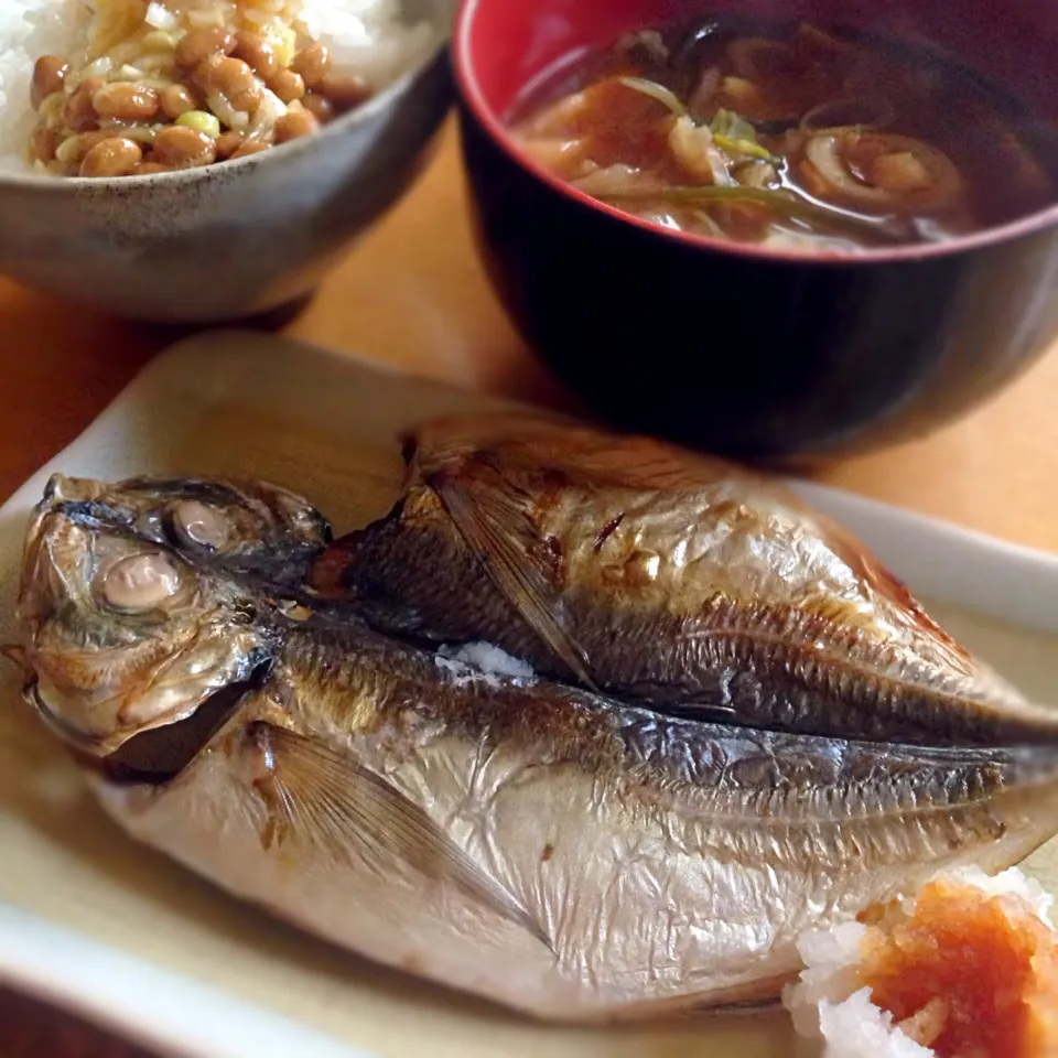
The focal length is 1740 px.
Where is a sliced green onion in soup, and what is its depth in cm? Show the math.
Position in the image: (656, 93)
Endpoints: (618, 77), (686, 109)
Size in the image = √((686 - 618)² + (109 - 77)²) = 75 px
Physical size ≈ 1.4 cm
Depth = focal length × physical size / size in the image = 1740 × 1.4 / 75 = 32.5 cm
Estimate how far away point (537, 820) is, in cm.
26.5
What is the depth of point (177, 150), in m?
0.30
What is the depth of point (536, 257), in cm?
28.5
